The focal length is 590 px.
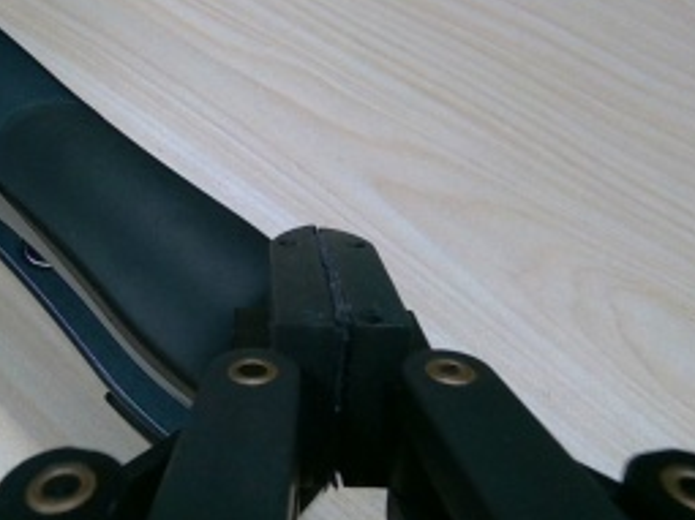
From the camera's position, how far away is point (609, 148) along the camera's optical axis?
0.811 ft

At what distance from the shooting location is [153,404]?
157mm

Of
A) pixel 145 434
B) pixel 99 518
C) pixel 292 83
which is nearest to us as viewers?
pixel 99 518

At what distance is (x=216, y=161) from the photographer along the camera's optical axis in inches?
8.54

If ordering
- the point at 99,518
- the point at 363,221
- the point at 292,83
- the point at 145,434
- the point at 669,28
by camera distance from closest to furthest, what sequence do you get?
the point at 99,518 → the point at 145,434 → the point at 363,221 → the point at 292,83 → the point at 669,28

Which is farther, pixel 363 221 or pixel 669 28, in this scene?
pixel 669 28

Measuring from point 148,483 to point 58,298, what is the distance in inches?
4.65

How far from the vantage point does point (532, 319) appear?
20.6 centimetres

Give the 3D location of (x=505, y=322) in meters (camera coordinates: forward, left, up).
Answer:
(0.204, -0.051, -0.020)

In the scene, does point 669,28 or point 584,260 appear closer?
point 584,260

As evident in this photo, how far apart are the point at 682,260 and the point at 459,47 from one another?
0.121 meters

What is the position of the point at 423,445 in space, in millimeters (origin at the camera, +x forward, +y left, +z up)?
(69, -8, -21)

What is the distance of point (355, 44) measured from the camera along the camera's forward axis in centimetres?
25.6

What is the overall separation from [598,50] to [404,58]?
87mm

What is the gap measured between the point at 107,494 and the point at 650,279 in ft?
0.684

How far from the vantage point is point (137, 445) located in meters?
0.166

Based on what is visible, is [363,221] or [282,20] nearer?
[363,221]

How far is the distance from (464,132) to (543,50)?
0.063m

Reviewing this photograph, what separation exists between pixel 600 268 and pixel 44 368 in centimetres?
18.9

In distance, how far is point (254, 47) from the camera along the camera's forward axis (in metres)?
0.247

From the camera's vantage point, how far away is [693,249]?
23.0 centimetres

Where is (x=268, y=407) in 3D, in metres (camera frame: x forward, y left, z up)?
(0.068, 0.009, -0.017)

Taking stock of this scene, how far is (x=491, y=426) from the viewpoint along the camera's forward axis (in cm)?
6.7
